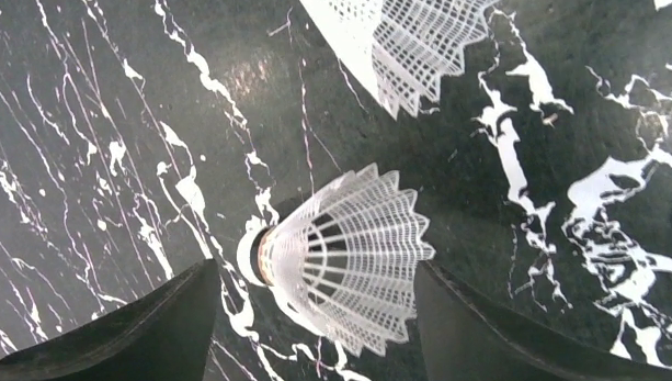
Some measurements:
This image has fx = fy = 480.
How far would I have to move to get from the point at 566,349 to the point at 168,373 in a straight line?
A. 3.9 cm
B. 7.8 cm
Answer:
B
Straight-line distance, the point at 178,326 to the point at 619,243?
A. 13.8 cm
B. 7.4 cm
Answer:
A
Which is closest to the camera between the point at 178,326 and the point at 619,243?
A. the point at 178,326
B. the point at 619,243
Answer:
A
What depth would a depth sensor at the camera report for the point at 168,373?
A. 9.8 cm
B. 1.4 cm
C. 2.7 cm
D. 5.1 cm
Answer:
A
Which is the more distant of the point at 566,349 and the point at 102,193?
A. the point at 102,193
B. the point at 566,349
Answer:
A
